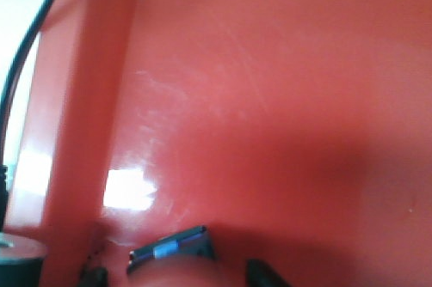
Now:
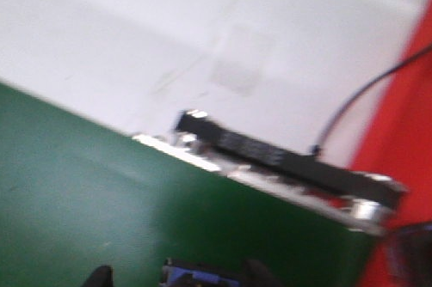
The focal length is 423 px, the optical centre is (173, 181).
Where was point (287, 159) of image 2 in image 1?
out of view
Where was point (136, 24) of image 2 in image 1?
out of view
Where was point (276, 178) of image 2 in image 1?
out of view
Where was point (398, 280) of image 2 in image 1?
out of view
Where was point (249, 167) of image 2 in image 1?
out of view
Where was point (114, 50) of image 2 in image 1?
out of view
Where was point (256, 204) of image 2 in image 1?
out of view
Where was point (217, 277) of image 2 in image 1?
moved
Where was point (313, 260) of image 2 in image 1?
out of view
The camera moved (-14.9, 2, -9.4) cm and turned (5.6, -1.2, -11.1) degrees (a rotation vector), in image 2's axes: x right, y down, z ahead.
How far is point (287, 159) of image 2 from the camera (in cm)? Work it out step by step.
In image 1: out of view, so can't triangulate
Depth by eye ≈ 20.7 cm
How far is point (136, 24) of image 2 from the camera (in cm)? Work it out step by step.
In image 1: out of view, so can't triangulate
Depth by eye ≈ 27.8 cm
